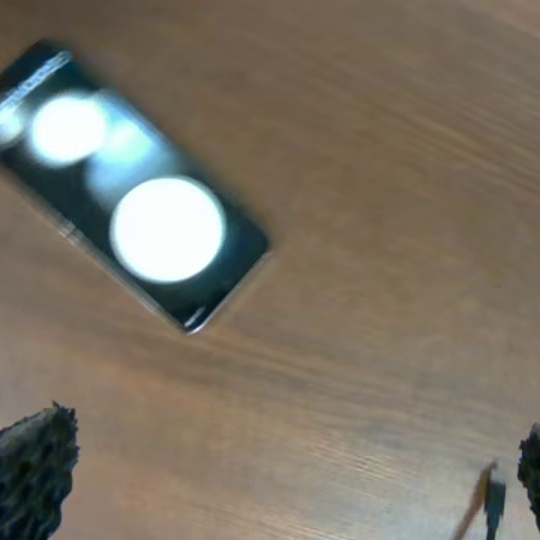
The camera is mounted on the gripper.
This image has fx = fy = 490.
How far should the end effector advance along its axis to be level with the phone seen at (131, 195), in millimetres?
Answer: Roughly 178 millimetres.
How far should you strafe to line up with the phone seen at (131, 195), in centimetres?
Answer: Looks like 9.5 centimetres left.
